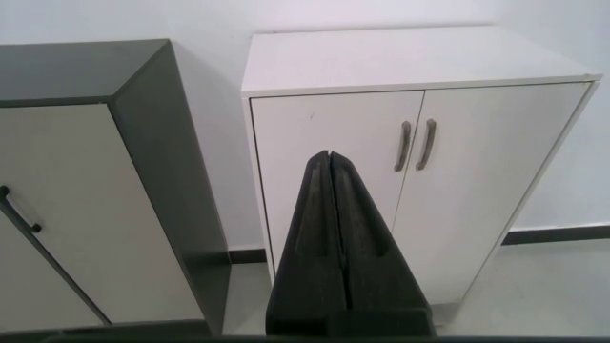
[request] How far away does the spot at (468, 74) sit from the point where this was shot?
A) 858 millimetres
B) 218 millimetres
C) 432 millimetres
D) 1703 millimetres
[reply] C)
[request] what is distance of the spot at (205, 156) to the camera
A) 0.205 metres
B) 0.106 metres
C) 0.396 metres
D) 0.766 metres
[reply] D)
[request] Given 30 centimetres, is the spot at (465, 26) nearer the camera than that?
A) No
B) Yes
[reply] A)
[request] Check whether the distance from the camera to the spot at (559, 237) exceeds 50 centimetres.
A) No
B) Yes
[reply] B)
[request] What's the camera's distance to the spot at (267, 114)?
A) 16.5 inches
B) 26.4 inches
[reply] A)
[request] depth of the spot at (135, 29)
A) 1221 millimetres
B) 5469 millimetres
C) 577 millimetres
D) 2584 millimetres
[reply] C)
